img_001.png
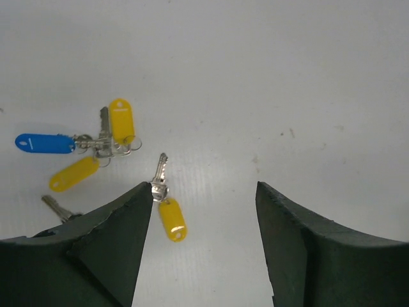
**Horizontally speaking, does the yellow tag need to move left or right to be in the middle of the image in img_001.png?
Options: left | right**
right

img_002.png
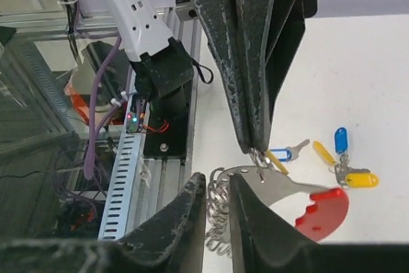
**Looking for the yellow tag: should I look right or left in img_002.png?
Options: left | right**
right

